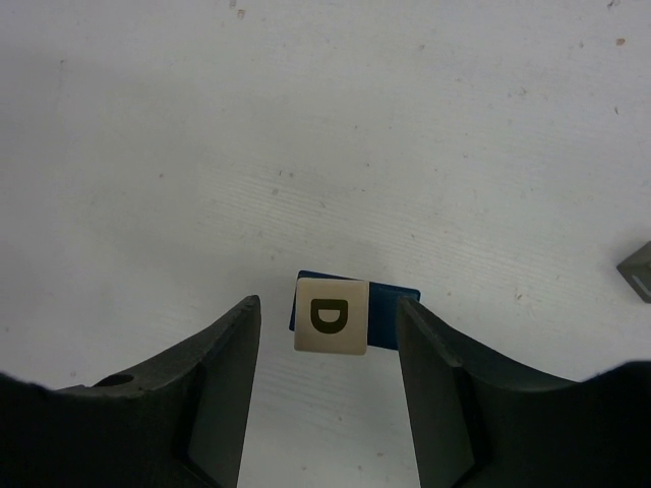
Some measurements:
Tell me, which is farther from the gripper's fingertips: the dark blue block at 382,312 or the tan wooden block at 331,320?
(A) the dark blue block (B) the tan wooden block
(A) the dark blue block
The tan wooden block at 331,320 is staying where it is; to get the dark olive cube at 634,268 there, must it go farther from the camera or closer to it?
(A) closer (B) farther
(A) closer
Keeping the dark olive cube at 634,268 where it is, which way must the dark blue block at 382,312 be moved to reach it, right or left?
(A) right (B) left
(A) right
